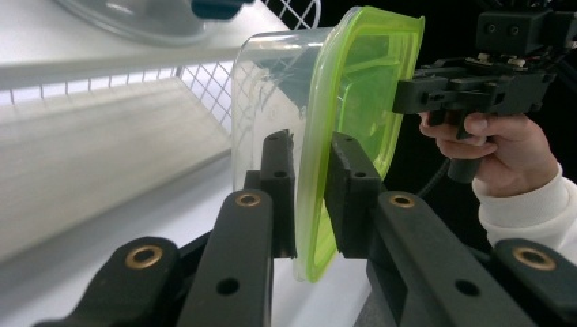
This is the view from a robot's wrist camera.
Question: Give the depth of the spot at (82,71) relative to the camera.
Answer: about 159 millimeters

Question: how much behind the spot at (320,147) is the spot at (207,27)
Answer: about 136 millimeters

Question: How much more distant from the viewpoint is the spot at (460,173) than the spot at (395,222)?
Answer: about 207 millimeters

